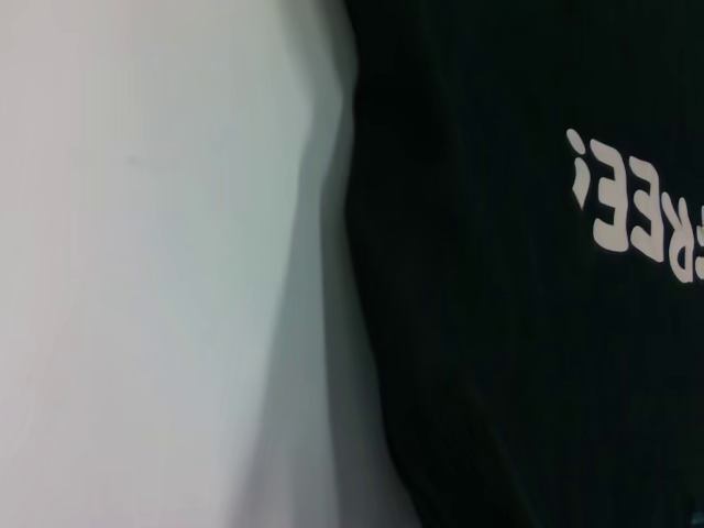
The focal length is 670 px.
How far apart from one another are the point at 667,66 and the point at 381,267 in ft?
0.98

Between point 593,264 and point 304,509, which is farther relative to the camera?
point 593,264

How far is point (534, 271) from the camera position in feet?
0.84

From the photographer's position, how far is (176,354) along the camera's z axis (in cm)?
16.0

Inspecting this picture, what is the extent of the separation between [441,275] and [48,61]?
123 millimetres

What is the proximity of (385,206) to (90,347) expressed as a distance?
0.319ft

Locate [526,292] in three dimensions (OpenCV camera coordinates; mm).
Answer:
(67, 9, 249)

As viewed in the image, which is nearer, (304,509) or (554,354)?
(304,509)

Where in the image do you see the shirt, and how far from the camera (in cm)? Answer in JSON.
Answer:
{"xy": [495, 330], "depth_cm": 22.9}

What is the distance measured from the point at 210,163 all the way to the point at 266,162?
0.02 meters

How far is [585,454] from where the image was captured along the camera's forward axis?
260 millimetres

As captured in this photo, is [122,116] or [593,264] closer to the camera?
[122,116]

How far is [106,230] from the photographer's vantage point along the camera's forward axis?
15.5 cm

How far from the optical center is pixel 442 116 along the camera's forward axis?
0.687 feet

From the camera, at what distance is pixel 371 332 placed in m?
0.20

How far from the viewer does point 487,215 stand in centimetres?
23.9

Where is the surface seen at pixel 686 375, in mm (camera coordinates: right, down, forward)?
(171, 54, 338)

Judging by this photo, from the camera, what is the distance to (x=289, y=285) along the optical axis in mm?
187
